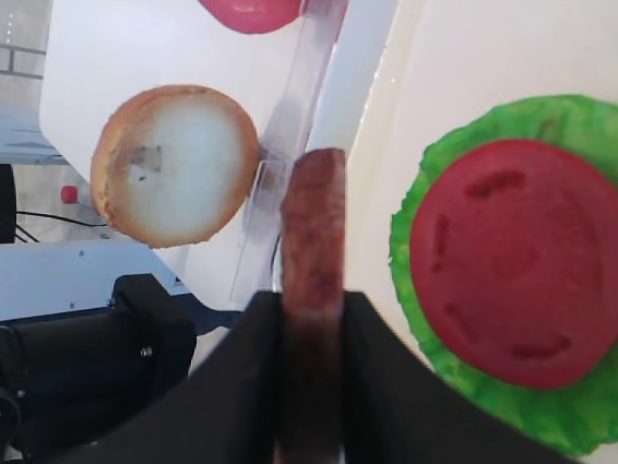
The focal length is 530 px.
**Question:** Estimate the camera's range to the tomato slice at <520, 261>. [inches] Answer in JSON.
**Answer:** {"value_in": 7.2}

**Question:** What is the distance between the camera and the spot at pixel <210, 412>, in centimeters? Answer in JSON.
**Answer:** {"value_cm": 7.2}

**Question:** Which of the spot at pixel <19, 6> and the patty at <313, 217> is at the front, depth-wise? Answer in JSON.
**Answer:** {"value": "patty at <313, 217>"}

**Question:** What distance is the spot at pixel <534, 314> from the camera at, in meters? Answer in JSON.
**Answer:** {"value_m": 0.180}

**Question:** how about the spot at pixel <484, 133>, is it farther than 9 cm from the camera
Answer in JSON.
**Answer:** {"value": true}

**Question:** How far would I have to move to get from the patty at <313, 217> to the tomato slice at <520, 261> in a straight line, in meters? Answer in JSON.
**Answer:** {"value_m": 0.105}

